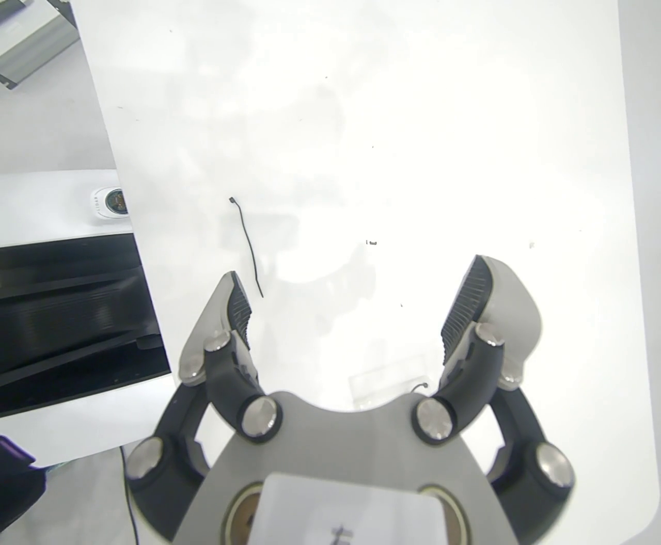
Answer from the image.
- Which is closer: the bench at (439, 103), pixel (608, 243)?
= bench at (439, 103)
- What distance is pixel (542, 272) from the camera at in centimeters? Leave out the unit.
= 29.2
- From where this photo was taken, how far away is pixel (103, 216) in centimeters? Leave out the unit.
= 44.2
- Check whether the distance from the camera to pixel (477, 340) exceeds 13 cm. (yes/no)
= no
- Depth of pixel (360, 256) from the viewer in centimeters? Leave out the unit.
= 24.4
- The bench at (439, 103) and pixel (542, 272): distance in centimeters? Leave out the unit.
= 24.2
